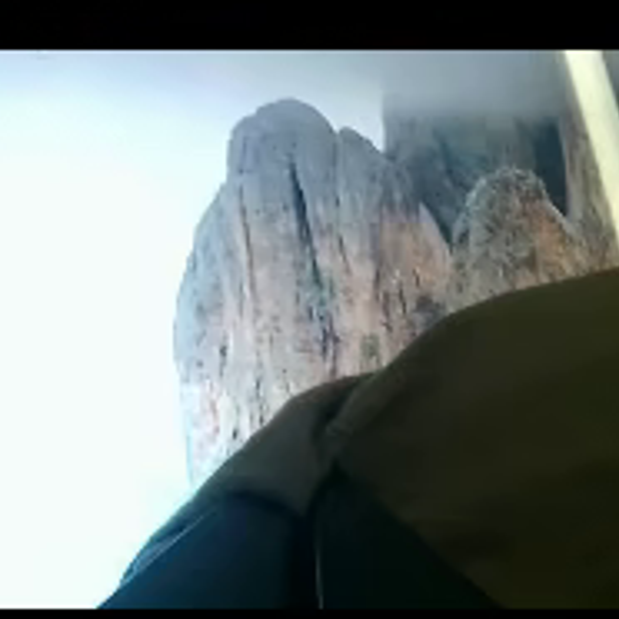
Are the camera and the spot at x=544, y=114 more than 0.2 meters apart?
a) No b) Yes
b
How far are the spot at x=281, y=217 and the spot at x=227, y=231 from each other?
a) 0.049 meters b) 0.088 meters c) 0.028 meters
c
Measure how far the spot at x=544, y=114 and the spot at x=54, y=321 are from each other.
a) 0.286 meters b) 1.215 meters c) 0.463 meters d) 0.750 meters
a
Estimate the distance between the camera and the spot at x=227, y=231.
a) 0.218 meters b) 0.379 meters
b
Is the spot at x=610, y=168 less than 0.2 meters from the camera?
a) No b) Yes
a
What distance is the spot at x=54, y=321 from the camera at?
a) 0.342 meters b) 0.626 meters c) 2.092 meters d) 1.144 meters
a
